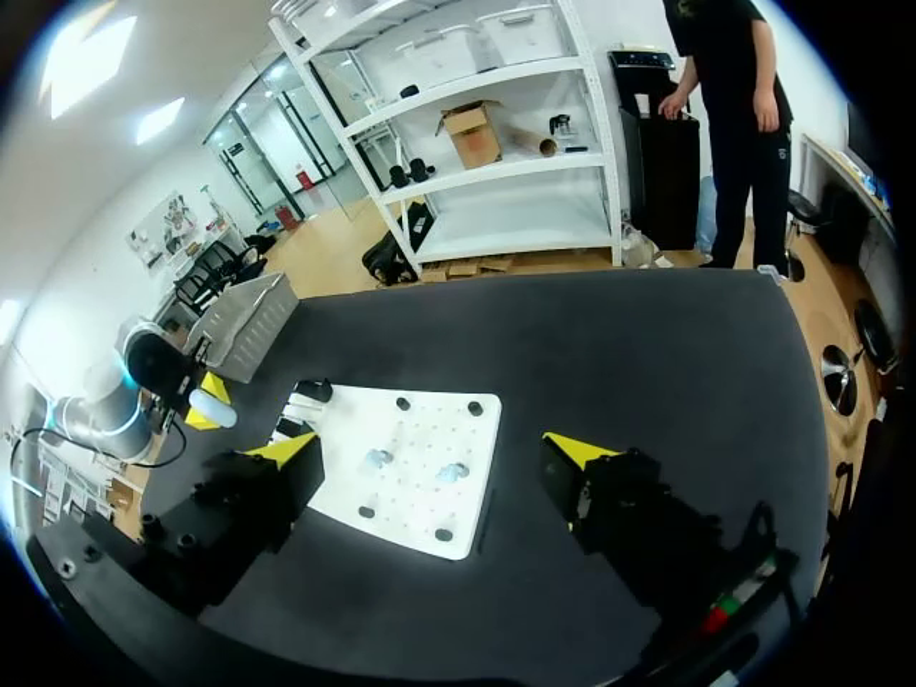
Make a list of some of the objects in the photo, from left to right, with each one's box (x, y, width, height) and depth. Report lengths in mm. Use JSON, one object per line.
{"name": "gray plastic basket", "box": [186, 275, 113, 109], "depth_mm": 464}
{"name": "white perforated board", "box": [309, 385, 192, 175], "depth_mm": 270}
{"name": "black backpack", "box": [362, 203, 72, 83], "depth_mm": 1800}
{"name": "white metal shelf", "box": [381, 150, 226, 55], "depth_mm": 1099}
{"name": "white metal shelf", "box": [416, 196, 197, 67], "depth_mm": 1480}
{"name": "cardboard box", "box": [421, 263, 27, 20], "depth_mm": 1748}
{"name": "cardboard box", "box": [439, 100, 63, 69], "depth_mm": 1027}
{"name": "cardboard box", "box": [448, 258, 31, 20], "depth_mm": 1655}
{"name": "cardboard box", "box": [479, 255, 35, 17], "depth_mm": 1582}
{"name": "cardboard tube", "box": [507, 126, 51, 31], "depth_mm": 1113}

